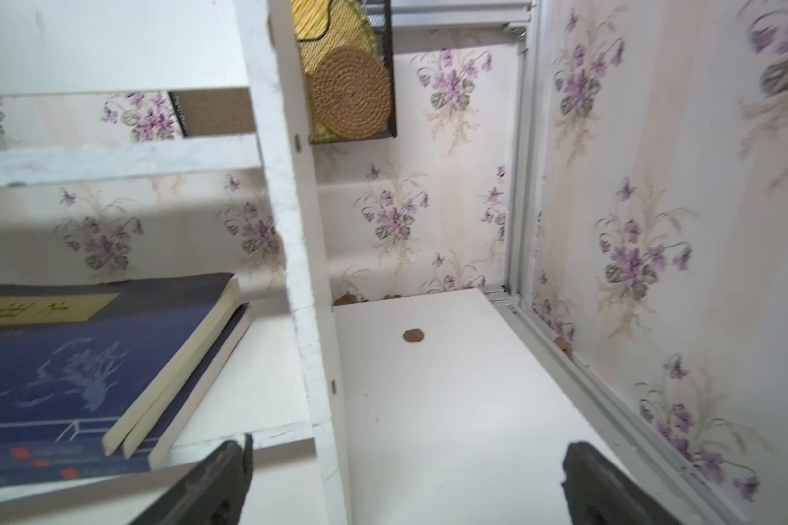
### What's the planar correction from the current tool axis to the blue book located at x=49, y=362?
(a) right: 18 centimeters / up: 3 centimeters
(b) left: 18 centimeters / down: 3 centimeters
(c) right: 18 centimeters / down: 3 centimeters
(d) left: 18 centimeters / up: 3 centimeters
b

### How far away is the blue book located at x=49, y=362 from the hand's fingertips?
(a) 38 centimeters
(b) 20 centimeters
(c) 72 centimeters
b

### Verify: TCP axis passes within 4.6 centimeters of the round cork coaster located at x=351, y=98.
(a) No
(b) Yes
a

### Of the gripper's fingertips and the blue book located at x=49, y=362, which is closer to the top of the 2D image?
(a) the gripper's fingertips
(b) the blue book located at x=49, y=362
b

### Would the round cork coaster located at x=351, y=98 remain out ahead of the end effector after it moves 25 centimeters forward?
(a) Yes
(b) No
a

